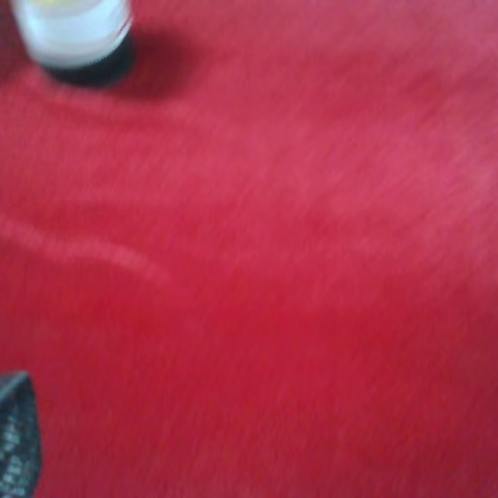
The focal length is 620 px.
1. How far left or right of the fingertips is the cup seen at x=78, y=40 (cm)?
13.2 to the left
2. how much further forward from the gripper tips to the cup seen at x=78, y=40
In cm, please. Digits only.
39.1
